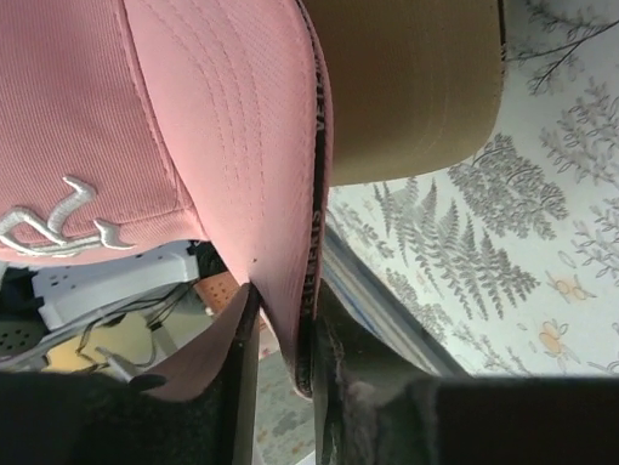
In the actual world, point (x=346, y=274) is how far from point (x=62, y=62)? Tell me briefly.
approx 44.7 cm
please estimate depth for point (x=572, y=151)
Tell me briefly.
Approximately 18.4 cm.
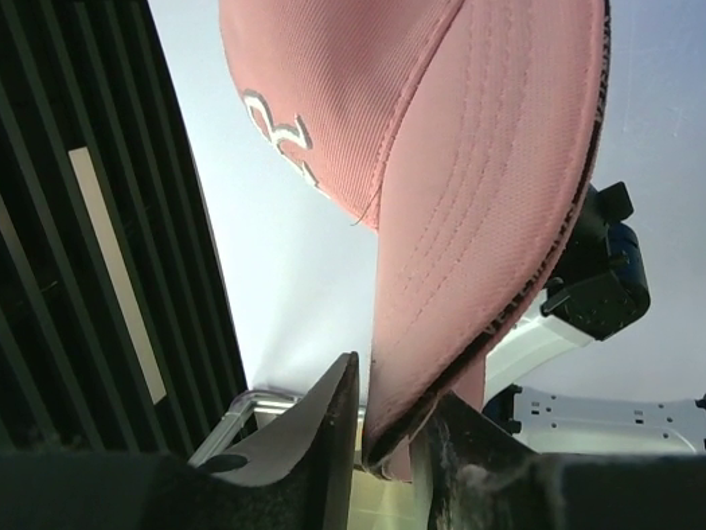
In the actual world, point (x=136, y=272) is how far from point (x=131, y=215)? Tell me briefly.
approx 25.3 cm
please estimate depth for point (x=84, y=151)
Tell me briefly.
Approximately 217.2 cm.
